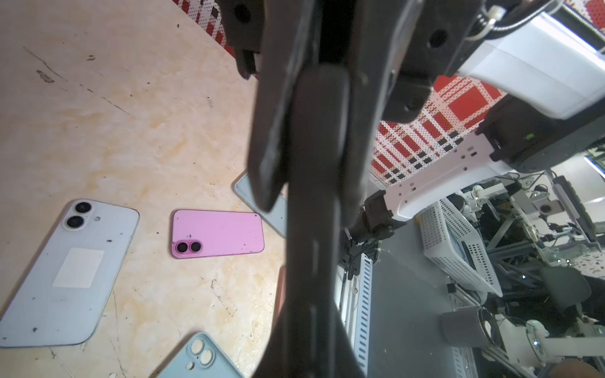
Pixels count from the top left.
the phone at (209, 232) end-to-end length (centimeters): 14.6
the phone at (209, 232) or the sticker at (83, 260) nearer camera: sticker
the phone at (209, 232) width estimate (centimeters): 7.1
